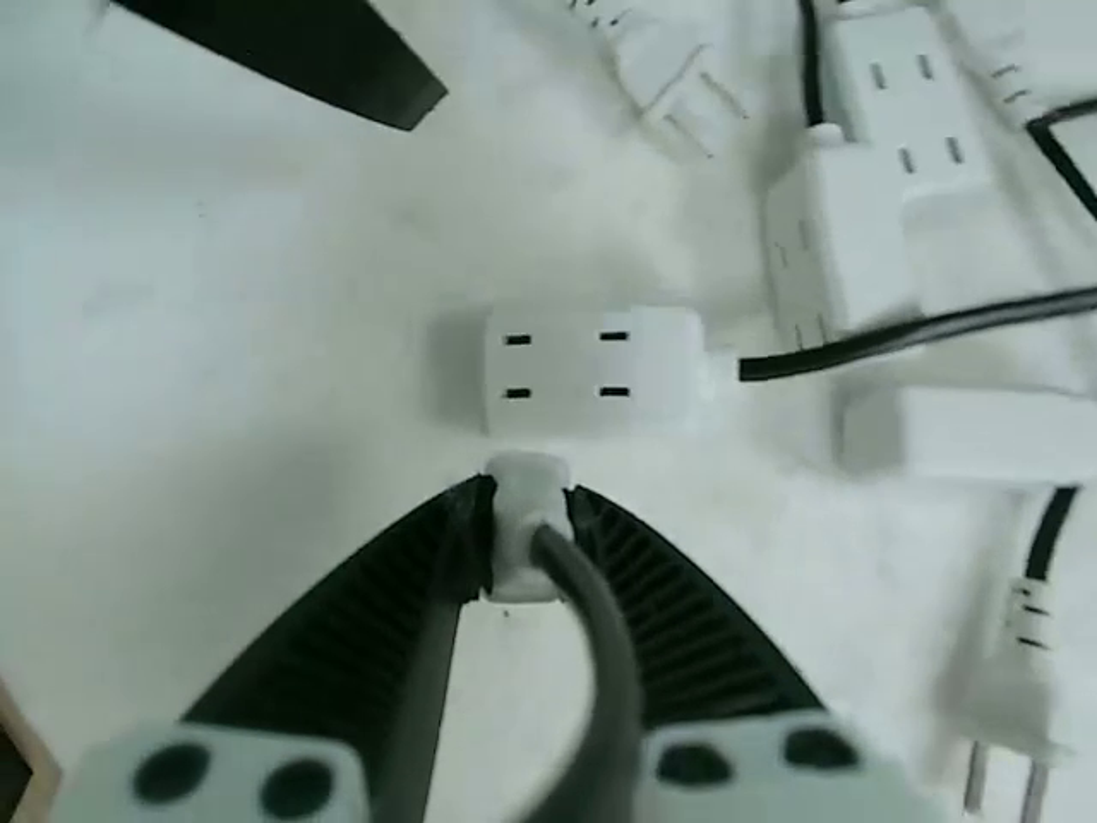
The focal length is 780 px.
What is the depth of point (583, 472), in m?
0.20
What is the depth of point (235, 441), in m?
0.20
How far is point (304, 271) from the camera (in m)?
0.20
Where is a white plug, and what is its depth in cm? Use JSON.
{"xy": [569, 372], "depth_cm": 17.7}
